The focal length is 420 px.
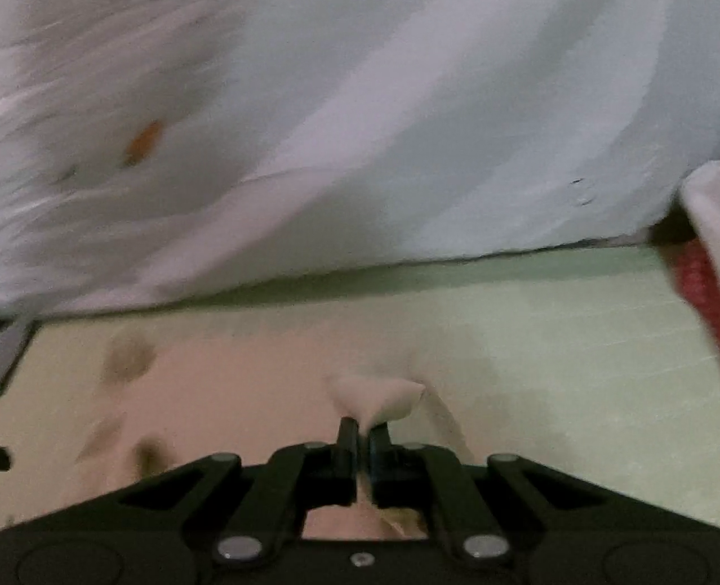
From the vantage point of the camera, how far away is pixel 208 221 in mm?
418

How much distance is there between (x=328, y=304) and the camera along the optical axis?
435mm

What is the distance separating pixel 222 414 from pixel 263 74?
297 millimetres

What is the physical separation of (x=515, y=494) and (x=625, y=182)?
0.401 meters

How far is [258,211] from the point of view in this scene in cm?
40.4

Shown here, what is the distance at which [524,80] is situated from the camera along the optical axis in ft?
1.014

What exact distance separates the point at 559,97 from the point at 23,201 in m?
0.629

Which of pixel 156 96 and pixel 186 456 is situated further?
pixel 156 96

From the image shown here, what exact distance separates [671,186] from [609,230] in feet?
0.328

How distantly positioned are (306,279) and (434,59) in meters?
0.277

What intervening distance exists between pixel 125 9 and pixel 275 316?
36.6cm

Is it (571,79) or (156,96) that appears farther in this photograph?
(156,96)

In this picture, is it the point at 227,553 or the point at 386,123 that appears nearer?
the point at 227,553

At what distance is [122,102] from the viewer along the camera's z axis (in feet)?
1.126

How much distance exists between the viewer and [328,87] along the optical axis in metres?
0.336

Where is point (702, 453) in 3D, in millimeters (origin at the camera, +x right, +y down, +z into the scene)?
(251, 112, 212)

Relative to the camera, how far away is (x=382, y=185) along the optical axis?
14.88 inches

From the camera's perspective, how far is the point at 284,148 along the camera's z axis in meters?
0.369

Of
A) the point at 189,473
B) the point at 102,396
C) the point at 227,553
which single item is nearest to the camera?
the point at 227,553

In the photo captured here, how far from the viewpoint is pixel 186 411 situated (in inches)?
12.93

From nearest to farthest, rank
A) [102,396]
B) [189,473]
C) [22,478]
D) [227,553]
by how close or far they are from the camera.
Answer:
1. [227,553]
2. [189,473]
3. [22,478]
4. [102,396]

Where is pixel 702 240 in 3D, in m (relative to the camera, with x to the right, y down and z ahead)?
(0.392, -0.068, 0.360)

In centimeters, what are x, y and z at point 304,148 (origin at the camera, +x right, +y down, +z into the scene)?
(-5.1, -13.2, 36.7)
